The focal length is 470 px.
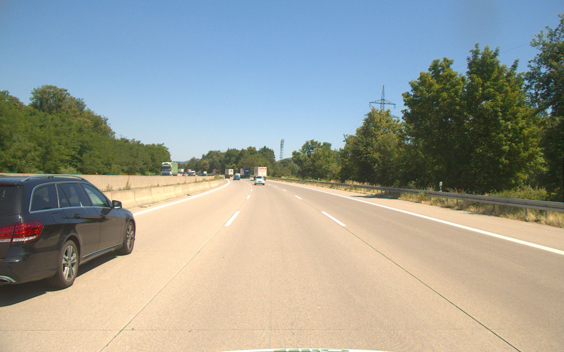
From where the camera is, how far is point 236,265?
828cm

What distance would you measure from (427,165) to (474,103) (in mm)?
10902

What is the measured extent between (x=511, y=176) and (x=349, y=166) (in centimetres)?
3525

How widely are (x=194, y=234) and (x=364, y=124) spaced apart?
5345 cm

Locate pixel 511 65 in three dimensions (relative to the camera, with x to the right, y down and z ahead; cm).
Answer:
(1575, -722, 3326)

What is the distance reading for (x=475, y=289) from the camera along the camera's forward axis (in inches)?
256

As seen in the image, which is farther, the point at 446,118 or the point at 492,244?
the point at 446,118

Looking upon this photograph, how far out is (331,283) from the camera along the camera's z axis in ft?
22.6

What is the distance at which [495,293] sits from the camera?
247 inches

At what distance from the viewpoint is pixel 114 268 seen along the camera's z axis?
7.91 metres

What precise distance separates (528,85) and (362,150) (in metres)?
38.7

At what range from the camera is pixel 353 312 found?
212 inches

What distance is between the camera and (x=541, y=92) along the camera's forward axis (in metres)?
22.8

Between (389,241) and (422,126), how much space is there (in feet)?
88.2

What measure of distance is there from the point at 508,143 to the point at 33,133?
61.8 metres

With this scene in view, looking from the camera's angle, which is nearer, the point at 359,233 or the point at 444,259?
the point at 444,259

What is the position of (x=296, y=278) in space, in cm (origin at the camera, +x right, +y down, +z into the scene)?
(15, 152, 717)

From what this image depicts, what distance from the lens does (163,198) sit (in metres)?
29.5

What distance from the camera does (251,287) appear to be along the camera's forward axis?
662cm

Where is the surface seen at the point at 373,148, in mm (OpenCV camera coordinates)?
(11611, -3127, 63231)

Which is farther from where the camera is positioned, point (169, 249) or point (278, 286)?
point (169, 249)

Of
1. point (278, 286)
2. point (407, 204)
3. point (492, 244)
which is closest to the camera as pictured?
point (278, 286)

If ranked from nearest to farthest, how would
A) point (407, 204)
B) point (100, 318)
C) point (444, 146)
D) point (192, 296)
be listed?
point (100, 318), point (192, 296), point (407, 204), point (444, 146)
